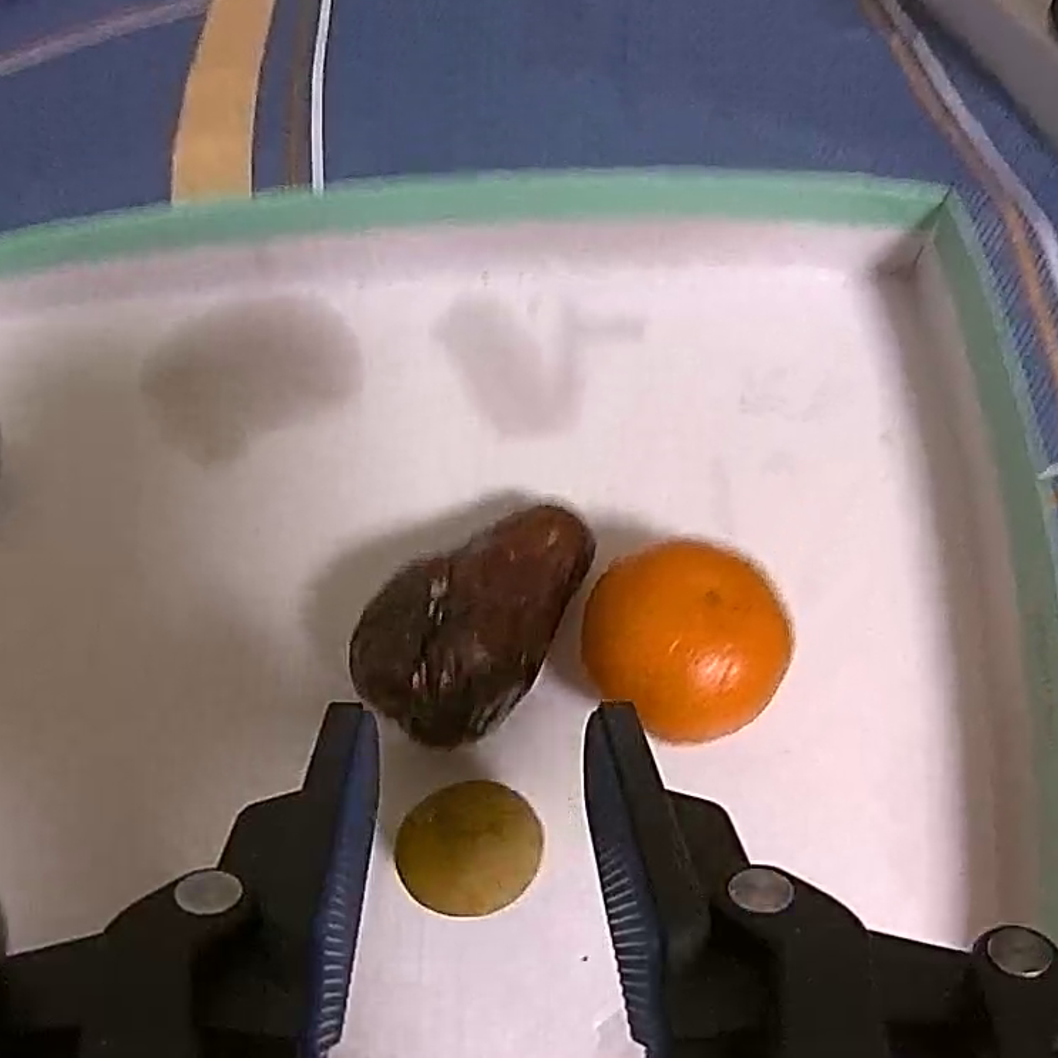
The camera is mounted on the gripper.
Question: To slide the orange at column 688, row 638 away from the centre of the photo, which side of it should you push on, right or left?
A. left
B. right
Answer: A

Question: To keep the orange at column 688, row 638 in view, which half of the photo should you cover, the right or left?
A. right
B. left
Answer: B

